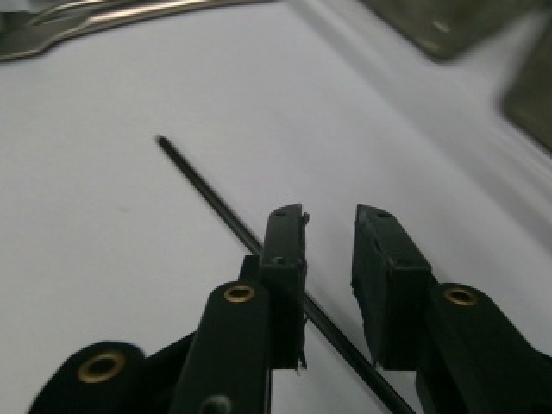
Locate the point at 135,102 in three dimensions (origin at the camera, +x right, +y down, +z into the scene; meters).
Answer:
(-0.068, -0.051, 0.184)

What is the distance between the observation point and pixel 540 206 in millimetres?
131

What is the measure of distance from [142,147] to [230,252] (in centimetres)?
6.8

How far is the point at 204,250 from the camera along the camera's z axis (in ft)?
0.472

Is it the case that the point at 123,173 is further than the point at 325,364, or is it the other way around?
the point at 123,173

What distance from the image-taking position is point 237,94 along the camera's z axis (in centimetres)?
17.7

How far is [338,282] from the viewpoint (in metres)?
0.131

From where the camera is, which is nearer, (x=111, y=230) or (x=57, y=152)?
(x=111, y=230)

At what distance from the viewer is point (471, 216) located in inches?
5.24

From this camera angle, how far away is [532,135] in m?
0.142

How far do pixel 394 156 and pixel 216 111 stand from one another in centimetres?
8.2

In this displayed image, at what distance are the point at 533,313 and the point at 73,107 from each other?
214 mm

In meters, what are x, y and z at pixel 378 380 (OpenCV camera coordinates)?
(0.032, 0.054, 0.115)

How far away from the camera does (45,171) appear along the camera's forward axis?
6.83 inches

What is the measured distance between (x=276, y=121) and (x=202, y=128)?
3.4 cm

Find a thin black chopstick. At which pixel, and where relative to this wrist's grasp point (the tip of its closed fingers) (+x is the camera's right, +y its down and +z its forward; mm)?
[200,181], offset (-45, -17, 46)

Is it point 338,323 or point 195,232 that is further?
point 195,232

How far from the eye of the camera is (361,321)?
0.406 feet
